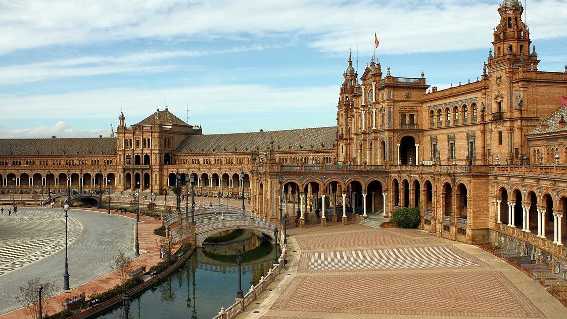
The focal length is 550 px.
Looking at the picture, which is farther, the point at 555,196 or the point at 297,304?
the point at 555,196

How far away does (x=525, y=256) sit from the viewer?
130ft

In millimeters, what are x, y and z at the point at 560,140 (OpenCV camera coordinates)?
(23462, -1581, 45893)

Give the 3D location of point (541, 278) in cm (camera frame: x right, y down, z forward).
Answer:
(1592, 736, 3349)

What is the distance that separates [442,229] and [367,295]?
2273 centimetres

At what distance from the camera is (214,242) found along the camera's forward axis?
61.9m

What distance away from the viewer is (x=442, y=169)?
5361cm

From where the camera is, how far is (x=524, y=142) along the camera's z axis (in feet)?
167

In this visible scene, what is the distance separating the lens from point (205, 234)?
57023mm

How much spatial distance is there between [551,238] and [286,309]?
2219cm

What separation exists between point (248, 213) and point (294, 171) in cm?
1117

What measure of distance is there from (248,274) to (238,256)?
13.8 m

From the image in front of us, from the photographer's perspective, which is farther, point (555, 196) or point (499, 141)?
point (499, 141)

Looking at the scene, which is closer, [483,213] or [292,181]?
[483,213]

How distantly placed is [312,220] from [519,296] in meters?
35.6

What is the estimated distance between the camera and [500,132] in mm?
53558

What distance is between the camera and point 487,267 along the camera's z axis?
38703mm

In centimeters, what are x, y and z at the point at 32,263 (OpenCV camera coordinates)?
(-2094, 868, 4605)

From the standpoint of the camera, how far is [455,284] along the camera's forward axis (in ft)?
112

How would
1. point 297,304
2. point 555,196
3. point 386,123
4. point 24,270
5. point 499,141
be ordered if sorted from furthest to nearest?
point 386,123
point 499,141
point 24,270
point 555,196
point 297,304

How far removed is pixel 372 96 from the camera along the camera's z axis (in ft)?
235

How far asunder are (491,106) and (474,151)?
18.4ft

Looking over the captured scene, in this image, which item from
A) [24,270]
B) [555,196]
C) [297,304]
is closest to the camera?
[297,304]
